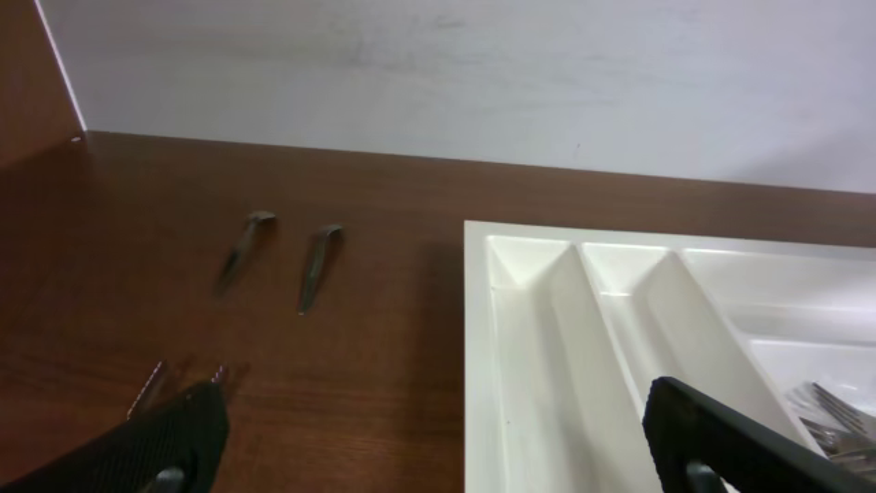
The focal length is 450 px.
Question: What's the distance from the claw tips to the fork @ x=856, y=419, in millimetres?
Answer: 337

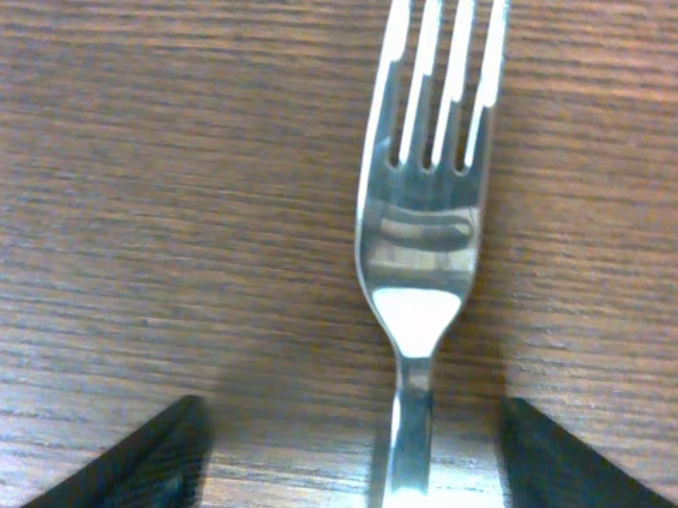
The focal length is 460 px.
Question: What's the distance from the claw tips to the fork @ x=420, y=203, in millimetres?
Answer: 47

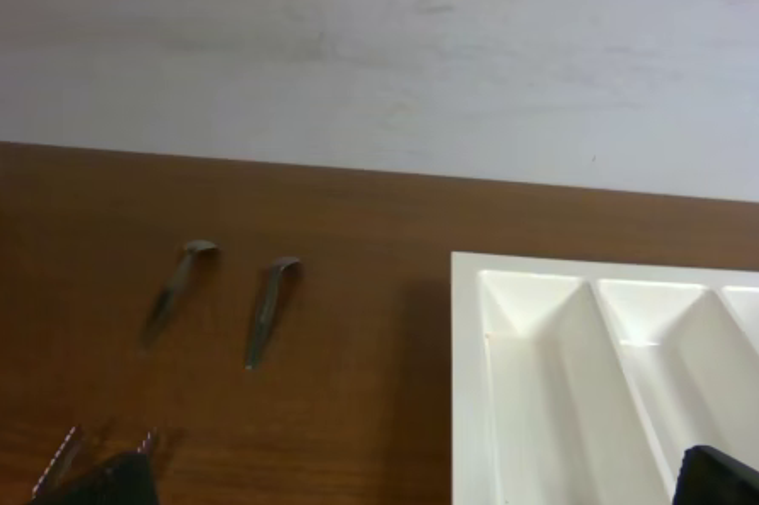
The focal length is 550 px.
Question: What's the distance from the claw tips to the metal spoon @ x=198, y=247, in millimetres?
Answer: 410

